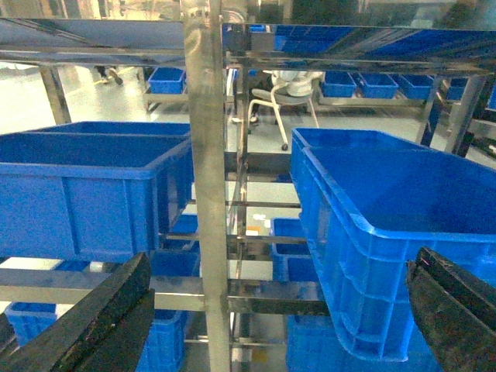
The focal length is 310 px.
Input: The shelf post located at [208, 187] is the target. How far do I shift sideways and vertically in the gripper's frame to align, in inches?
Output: left 2.5, then down 4.8
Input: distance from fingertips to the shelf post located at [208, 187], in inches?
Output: 11.7
